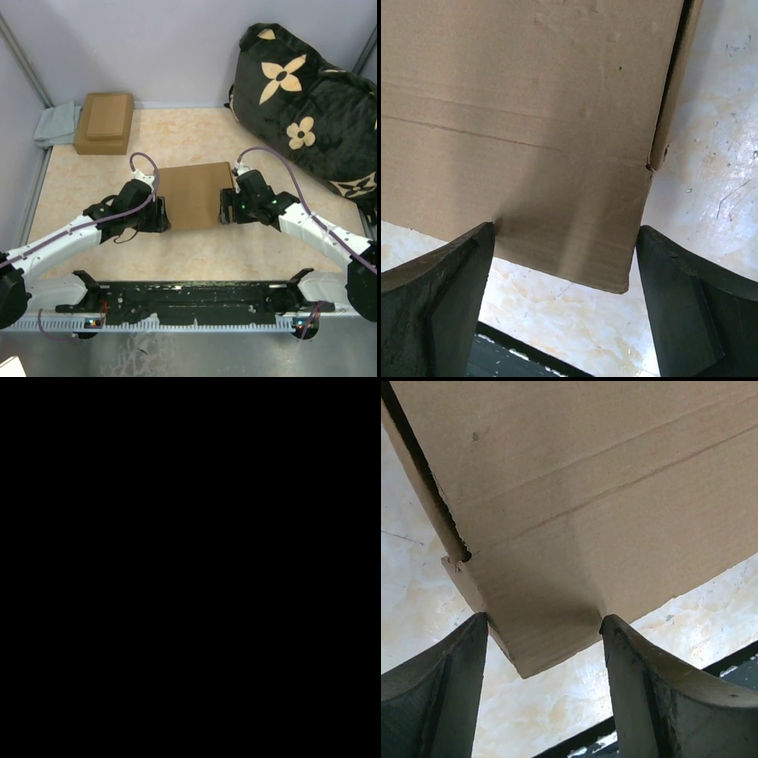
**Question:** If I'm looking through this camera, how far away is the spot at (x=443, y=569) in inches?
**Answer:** 7.8

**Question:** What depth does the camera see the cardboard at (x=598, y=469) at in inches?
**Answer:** 5.5

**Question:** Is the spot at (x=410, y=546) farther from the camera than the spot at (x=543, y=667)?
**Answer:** yes

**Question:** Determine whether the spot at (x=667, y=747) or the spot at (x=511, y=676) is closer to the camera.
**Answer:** spot at (x=667, y=747)

